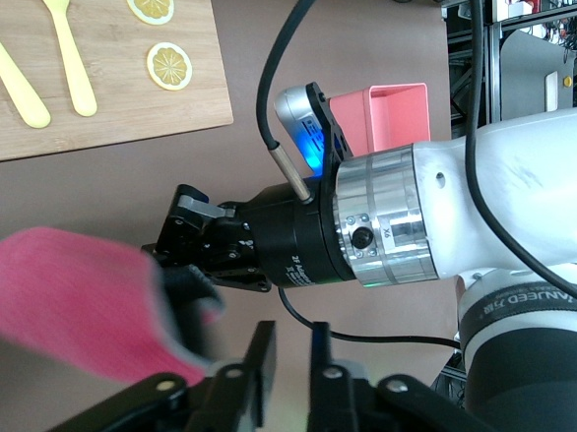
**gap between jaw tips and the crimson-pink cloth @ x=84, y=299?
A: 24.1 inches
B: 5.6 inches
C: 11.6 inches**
B

